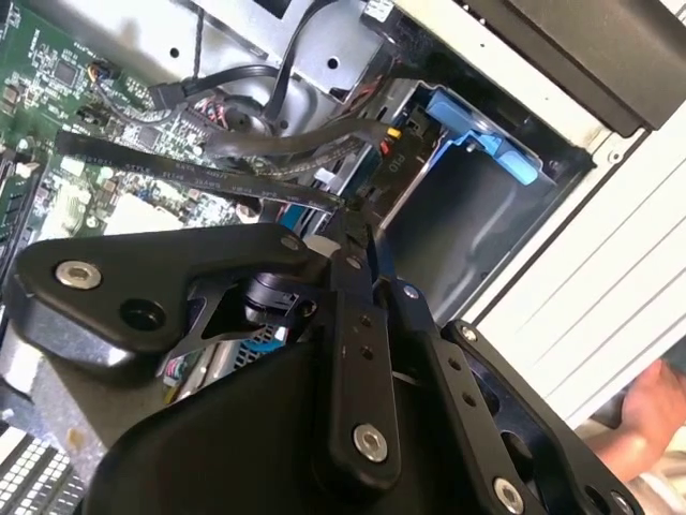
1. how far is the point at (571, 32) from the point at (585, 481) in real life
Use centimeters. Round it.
About 12 centimeters, straight-line.
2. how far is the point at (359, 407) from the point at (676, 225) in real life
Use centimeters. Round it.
About 38 centimeters, straight-line.
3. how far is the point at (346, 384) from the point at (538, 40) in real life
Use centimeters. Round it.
About 12 centimeters, straight-line.
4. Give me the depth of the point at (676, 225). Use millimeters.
It's roughly 337 millimeters from the lens.
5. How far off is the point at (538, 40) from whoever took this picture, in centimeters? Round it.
About 13 centimeters.
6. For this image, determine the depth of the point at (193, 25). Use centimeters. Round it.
The camera is 27 centimeters from the point at (193, 25).
